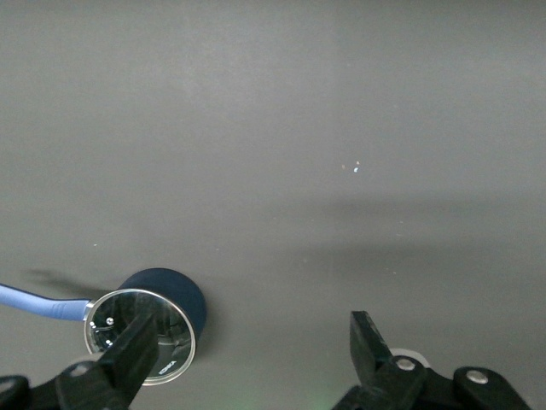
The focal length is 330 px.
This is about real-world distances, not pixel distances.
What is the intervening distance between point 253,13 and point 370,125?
0.740 ft

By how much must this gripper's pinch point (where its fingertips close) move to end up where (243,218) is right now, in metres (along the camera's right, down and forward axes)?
(-0.041, -0.047, 0.363)

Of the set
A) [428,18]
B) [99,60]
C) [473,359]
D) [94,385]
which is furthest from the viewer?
[473,359]

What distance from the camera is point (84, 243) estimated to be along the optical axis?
0.555 metres

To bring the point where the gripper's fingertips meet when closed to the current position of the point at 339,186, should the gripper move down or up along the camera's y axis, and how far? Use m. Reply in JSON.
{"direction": "up", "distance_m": 0.096}

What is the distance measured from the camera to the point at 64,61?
48.0 centimetres

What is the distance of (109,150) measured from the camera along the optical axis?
1.677ft

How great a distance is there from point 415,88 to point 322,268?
0.303 m

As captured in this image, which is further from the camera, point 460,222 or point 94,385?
point 460,222

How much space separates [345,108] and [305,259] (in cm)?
24.2

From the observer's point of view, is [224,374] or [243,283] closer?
[243,283]

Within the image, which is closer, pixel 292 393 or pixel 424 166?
pixel 424 166

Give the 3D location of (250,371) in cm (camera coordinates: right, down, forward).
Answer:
(-4.7, 29.8, 60.2)

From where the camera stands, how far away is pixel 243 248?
0.541 m

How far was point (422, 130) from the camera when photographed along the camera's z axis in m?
0.477

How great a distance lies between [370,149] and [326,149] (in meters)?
0.065

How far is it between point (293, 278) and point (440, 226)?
24.6 centimetres

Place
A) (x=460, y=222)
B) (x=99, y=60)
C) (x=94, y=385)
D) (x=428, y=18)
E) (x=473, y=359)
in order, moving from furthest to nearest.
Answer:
(x=473, y=359)
(x=460, y=222)
(x=99, y=60)
(x=428, y=18)
(x=94, y=385)

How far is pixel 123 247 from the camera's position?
55.3 cm

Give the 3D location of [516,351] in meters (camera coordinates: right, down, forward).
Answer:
(0.412, 0.245, 0.561)

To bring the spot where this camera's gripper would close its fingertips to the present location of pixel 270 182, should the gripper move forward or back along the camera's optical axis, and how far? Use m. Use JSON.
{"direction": "forward", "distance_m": 0.346}

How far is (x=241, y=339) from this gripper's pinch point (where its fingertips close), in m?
0.458

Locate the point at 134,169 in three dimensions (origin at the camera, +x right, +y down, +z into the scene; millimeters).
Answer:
(-222, -61, 517)

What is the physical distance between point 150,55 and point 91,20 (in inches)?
3.68

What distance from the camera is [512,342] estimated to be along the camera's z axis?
0.558 metres

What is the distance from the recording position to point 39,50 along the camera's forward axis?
47.8 cm

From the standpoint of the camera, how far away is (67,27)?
18.42 inches
